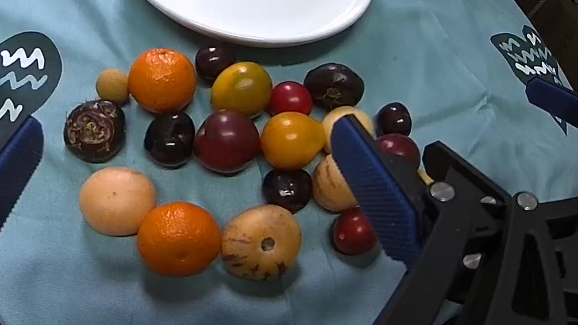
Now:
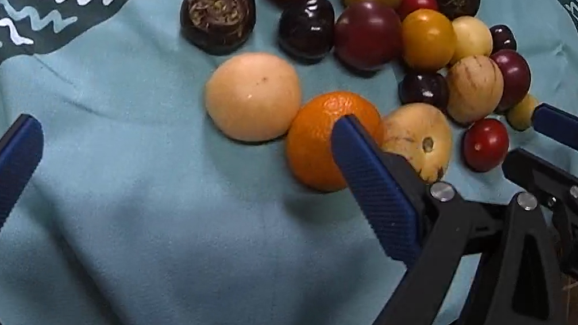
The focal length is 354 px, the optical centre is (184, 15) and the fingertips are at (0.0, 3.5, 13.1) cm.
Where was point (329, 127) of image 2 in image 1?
[159, 235]
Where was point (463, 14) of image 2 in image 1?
[341, 104]
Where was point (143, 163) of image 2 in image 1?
[38, 249]
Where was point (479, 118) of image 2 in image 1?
[347, 209]
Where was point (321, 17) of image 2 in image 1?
[177, 133]
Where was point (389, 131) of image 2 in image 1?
[228, 233]
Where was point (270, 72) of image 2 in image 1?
[120, 188]
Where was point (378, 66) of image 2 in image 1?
[240, 167]
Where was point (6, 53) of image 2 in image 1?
out of view
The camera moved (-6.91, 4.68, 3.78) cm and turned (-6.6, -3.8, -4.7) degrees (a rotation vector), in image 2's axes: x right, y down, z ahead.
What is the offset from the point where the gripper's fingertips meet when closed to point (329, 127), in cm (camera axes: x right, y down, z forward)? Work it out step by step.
Match in image 1: (159, 235)
Lens distortion: too large to triangulate
Depth by eye ~ 12.9 cm
Right of the camera ~ 5.8 cm
Down from the camera ~ 4.5 cm
From the fingertips = (right, down, depth) - fingertips = (5.8, 4.5, 12.9) - (0.0, 3.5, 13.1) = (5.8, 1.0, -0.2) cm
Between the fingers? no
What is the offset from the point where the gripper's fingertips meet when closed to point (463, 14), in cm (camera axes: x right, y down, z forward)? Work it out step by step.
Match in image 1: (341, 104)
Lens distortion: too large to triangulate
Depth by eye ~ 18.5 cm
Right of the camera ~ 18.9 cm
Down from the camera ~ -0.1 cm
From the fingertips = (right, down, depth) - fingertips = (18.9, -0.1, 18.5) - (0.0, 3.5, 13.1) = (18.9, -3.6, 5.4) cm
Between the fingers? no
